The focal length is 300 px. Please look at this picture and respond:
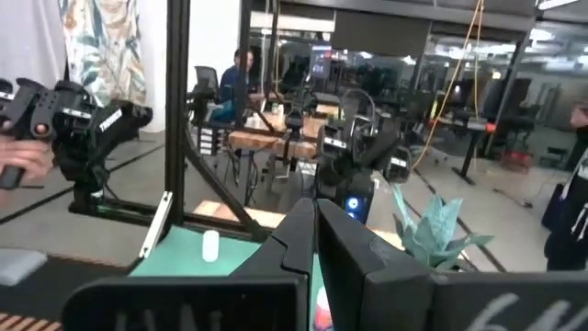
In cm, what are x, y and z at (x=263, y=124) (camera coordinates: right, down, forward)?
(-20.8, -27.4, 211.9)

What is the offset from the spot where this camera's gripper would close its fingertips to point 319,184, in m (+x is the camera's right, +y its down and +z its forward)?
(0.042, 0.023, 0.487)

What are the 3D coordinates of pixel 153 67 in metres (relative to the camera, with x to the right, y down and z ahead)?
(-1.747, -1.205, 3.739)

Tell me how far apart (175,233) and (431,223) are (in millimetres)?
566

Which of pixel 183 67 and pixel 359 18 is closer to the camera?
pixel 183 67

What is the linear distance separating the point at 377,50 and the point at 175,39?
3.80m

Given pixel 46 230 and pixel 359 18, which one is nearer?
pixel 46 230

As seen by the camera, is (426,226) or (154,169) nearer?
(426,226)

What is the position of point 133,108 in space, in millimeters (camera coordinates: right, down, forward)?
(-520, -178, 971)

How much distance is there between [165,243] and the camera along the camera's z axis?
2.232ft

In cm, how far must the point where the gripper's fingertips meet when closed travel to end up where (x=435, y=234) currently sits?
48.8

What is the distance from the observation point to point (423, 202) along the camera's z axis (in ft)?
10.16

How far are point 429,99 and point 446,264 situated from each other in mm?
4046

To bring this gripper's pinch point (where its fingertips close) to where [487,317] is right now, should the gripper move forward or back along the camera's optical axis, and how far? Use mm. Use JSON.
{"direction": "back", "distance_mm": 73}

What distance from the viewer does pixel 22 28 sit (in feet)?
7.92

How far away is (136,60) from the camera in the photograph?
3.52m

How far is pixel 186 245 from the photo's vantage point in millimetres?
682

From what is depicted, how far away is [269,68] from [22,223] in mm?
2903

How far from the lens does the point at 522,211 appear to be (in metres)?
3.18

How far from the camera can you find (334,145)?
0.49 meters

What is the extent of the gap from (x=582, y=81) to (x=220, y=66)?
183.90 inches

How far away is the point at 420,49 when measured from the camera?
12.885 ft

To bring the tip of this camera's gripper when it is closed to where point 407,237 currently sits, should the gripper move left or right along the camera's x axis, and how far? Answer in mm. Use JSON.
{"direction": "right", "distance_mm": 190}

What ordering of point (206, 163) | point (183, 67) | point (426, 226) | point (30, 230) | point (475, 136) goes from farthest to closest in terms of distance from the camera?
point (475, 136) → point (30, 230) → point (206, 163) → point (183, 67) → point (426, 226)

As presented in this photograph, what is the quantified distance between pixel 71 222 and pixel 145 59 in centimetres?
226.8

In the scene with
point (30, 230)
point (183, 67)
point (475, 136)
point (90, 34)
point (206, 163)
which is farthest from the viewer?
point (475, 136)

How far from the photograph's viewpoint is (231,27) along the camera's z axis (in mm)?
3590
